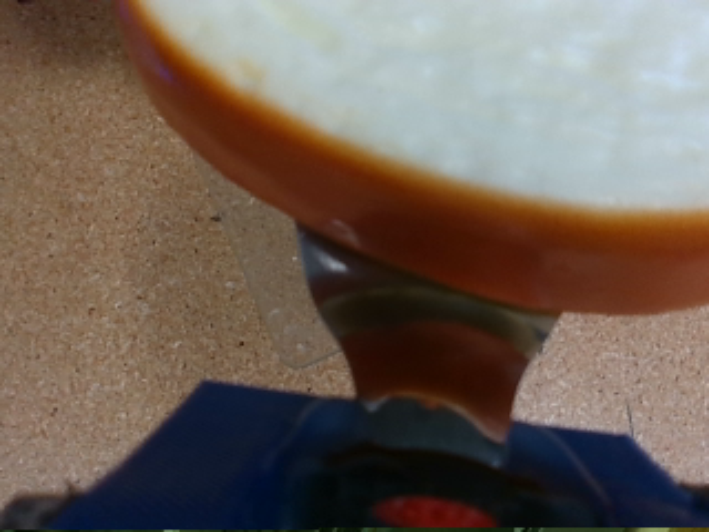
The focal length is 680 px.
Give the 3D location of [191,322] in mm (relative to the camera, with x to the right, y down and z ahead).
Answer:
(-73, 24, 285)

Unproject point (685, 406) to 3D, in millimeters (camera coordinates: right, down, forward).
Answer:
(129, 57, 276)

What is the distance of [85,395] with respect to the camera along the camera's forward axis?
275mm

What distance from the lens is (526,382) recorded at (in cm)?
27.9

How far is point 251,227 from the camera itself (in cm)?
29.9

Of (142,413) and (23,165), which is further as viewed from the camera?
(23,165)

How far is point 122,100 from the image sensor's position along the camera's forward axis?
31.9cm

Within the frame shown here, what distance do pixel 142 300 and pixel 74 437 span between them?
0.06 metres

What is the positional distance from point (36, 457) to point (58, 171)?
0.12m

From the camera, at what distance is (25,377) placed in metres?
0.28

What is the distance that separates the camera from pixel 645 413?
0.28 m

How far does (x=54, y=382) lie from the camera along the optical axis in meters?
0.28

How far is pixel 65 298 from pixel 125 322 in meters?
0.03

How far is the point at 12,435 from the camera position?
0.886 feet

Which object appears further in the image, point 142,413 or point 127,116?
point 127,116

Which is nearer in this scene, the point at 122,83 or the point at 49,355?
the point at 49,355

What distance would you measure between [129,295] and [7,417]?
66 mm

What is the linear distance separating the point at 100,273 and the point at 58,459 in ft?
0.25

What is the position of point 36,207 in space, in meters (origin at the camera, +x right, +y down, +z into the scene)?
(-0.146, -0.025, 0.302)

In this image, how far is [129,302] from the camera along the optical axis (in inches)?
11.34

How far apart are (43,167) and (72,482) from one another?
5.48 inches
